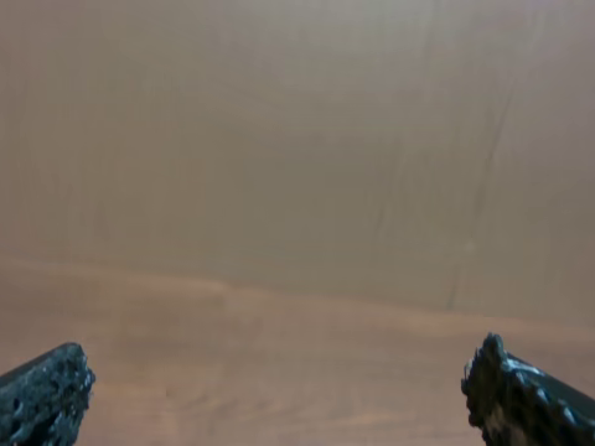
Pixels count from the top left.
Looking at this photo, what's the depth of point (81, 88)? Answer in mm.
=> 548 millimetres.
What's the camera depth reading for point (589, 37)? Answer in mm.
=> 562 millimetres.
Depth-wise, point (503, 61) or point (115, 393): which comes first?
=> Point (115, 393).
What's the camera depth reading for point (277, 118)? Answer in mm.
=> 573 millimetres.
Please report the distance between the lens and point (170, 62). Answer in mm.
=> 545 millimetres.
